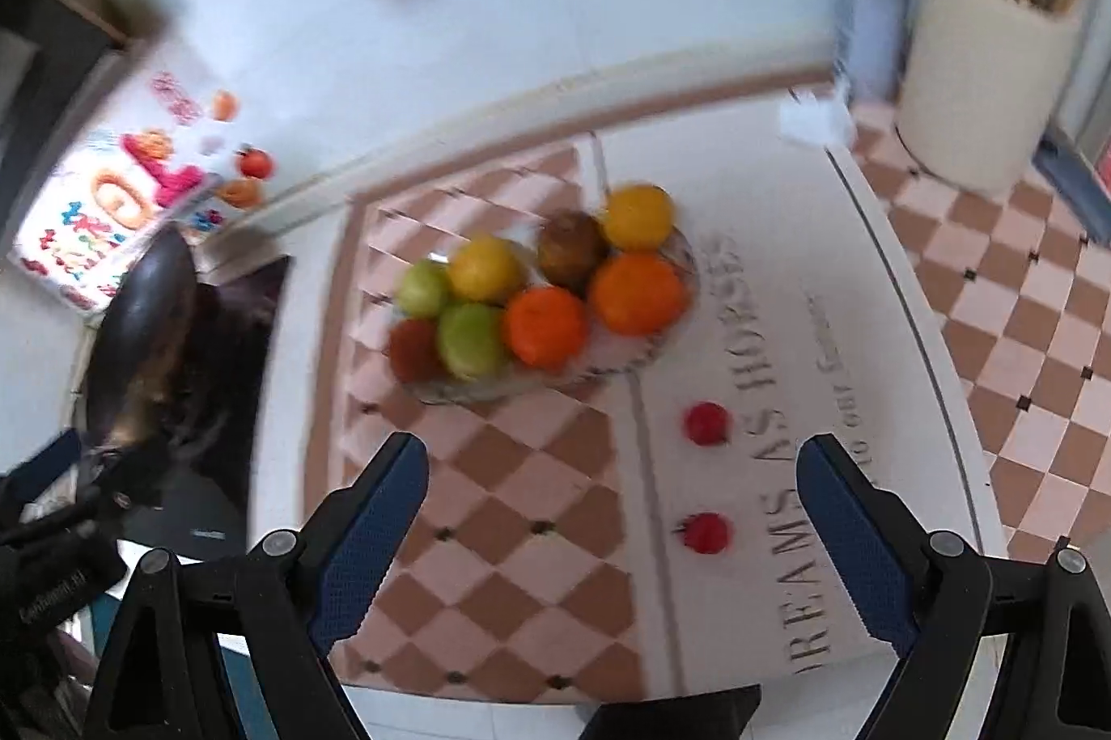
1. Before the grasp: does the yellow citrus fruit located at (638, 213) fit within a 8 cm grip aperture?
Yes
